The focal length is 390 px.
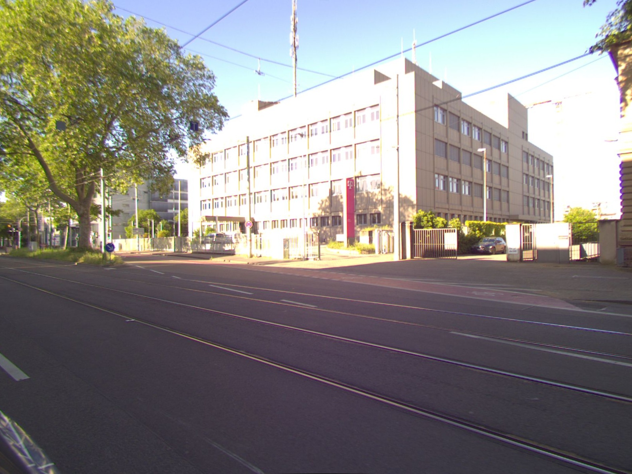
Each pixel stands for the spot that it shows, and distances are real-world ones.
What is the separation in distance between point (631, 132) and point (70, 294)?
2308 cm

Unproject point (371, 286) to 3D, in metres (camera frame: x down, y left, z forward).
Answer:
(1.57, -1.78, 12.68)

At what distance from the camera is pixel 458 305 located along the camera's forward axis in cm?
885

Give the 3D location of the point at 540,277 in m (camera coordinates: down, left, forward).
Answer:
(1.49, -8.46, 14.63)

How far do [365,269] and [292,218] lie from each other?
4540 cm

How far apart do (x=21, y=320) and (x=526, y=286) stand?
43.8 ft

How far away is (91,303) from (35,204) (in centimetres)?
5634

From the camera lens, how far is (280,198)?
6774 cm

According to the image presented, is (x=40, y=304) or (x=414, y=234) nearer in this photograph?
(x=40, y=304)

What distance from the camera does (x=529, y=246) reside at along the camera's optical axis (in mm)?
22860

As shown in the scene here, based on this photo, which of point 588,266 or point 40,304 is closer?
point 40,304

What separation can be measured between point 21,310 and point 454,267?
56.7ft

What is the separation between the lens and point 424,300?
9.45 meters

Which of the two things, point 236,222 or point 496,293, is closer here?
point 496,293

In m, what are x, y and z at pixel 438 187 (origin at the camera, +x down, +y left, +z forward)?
(-6.80, -17.07, 54.50)

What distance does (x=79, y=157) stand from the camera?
2914 cm

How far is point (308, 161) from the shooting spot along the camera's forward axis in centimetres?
6276

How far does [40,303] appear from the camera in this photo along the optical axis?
10193 mm

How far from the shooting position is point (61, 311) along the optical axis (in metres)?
8.89

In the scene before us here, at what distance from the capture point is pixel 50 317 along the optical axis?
804 centimetres

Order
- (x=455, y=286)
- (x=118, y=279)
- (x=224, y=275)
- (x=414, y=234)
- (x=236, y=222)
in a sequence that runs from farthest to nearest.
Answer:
(x=236, y=222), (x=414, y=234), (x=224, y=275), (x=118, y=279), (x=455, y=286)

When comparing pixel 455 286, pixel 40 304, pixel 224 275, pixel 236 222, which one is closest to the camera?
pixel 40 304

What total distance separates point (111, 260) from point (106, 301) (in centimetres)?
1925
